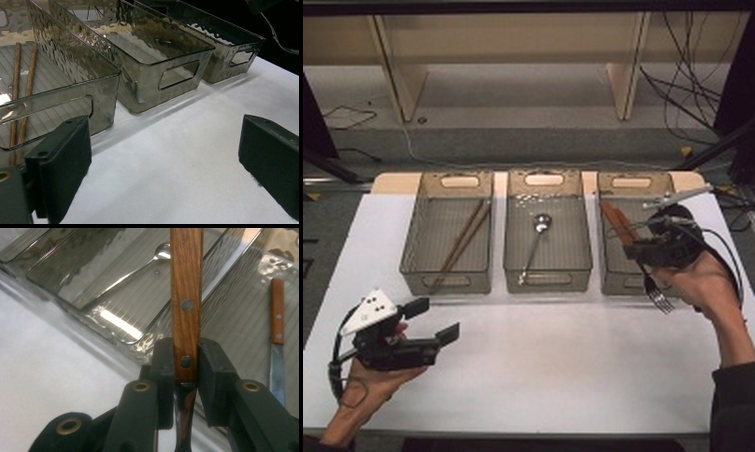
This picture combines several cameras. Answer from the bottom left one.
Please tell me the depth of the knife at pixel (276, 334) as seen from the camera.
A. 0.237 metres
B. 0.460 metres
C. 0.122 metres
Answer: A
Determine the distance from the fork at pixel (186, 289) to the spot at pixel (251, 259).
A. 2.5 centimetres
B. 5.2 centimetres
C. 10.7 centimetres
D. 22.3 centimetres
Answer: D
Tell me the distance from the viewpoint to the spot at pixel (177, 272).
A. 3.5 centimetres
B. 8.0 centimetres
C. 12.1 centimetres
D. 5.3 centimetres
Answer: B
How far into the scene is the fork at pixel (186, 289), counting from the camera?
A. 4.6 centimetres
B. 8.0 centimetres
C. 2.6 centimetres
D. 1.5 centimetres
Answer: B
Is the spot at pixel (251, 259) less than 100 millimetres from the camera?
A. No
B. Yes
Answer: A
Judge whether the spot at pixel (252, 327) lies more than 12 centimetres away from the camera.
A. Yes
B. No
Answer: A
